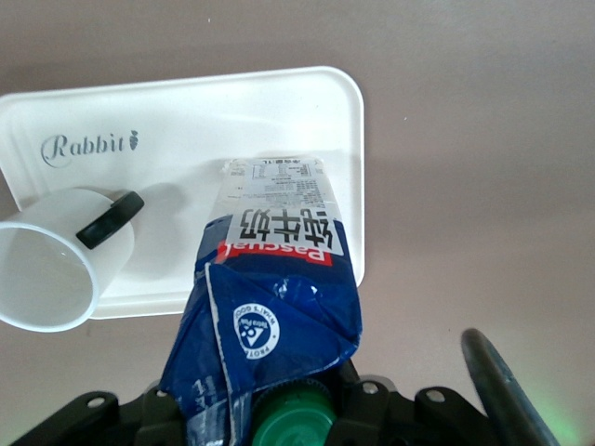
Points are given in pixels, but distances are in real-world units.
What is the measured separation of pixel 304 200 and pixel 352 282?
3.06 inches

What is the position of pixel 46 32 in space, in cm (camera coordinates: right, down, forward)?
(-19.2, -14.5, 27.0)

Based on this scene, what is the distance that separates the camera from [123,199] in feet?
0.910

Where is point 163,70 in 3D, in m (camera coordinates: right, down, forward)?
(-0.108, -0.122, 0.283)

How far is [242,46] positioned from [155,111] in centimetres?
8.7

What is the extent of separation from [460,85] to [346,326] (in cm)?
25.8

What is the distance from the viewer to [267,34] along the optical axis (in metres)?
0.275

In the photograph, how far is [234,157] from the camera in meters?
0.310

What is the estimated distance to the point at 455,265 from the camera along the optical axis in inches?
14.43

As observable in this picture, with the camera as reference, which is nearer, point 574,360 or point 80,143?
point 80,143

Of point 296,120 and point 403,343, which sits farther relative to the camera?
point 403,343

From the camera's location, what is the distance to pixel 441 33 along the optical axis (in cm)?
27.8

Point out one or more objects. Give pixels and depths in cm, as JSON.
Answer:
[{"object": "tray", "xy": [186, 130], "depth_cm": 29.9}, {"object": "cup", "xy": [56, 269], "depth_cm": 31.6}, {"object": "milk", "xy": [279, 279], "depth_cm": 12.2}]

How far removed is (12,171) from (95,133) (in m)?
0.083

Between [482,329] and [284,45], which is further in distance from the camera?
[482,329]

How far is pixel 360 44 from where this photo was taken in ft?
0.917

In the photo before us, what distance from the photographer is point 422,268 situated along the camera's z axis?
1.204ft

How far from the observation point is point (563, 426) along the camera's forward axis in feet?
1.570
